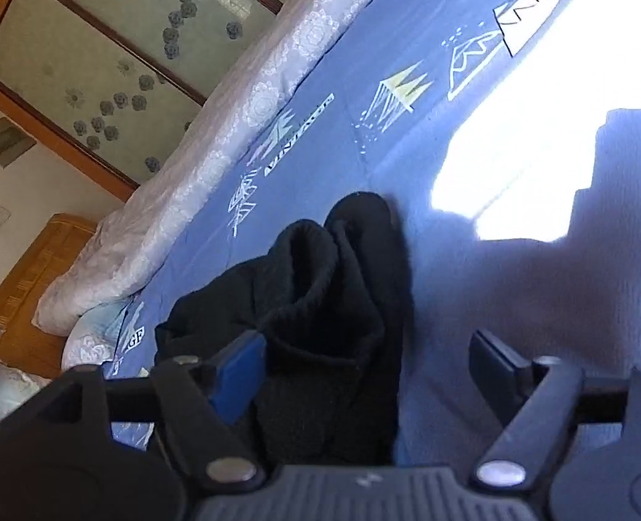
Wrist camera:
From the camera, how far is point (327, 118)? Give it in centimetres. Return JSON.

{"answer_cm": 60.0}

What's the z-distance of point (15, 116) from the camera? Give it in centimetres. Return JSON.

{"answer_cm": 201.2}

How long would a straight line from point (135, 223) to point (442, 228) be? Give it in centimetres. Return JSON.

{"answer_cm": 139.4}

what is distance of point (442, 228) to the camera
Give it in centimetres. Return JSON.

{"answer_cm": 25.6}

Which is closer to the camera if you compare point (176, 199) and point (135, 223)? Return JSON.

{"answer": "point (176, 199)"}

